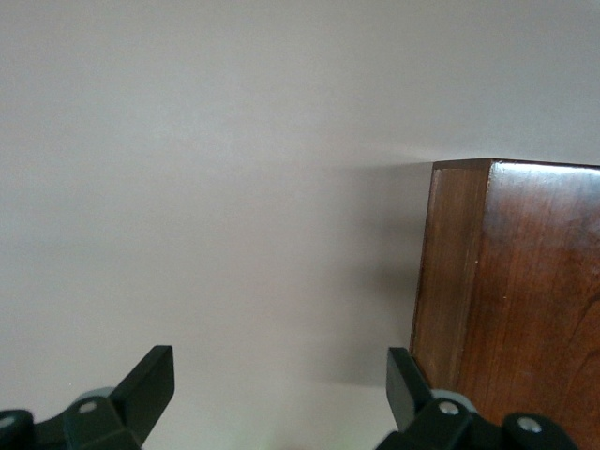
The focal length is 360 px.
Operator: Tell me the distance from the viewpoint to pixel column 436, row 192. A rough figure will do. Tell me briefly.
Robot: 57 centimetres.
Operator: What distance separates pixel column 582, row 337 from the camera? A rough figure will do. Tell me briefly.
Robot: Estimated at 41 centimetres.
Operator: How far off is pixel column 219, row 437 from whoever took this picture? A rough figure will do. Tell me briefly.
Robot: Around 70 centimetres.
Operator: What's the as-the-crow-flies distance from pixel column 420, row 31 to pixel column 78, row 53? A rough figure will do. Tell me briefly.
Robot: roughly 56 centimetres
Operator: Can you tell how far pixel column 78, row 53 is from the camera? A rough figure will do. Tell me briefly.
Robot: Looks like 60 centimetres.
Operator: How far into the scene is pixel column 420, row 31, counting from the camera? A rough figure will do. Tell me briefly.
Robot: 56 centimetres, roughly.
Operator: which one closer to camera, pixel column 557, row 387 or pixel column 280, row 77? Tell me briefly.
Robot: Pixel column 557, row 387 is closer.
